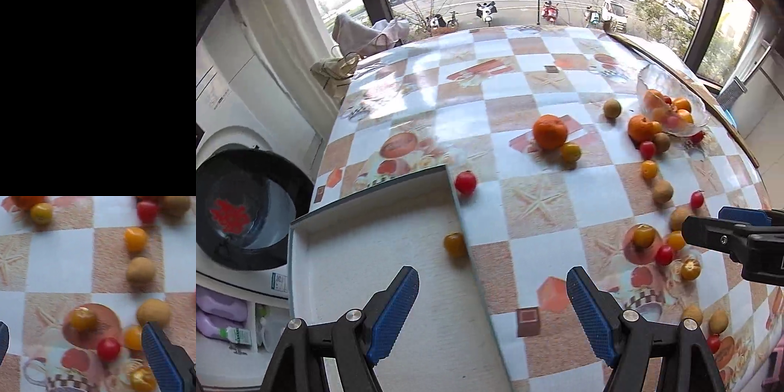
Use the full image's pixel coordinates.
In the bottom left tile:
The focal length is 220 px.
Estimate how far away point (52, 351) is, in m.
0.192
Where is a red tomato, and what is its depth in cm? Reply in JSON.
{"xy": [108, 348], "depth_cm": 16.5}
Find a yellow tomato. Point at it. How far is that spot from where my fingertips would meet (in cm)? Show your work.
Where the fingertips would meet: pixel (76, 328), depth ≈ 12.9 cm
Yellow tomato: pixel (82, 318), depth ≈ 17.4 cm
Ahead = object depth − fingertip depth = 17.4 − 12.9 = 4.5 cm
Right of the fingertips ≈ 0.6 cm
Down from the fingertips ≈ 0.4 cm
Straight-line distance = √(ahead² + right² + down²) = √(4.5² + 0.6² + 0.4²) = 4.6 cm
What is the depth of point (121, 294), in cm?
18.9
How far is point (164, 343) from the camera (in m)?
0.087
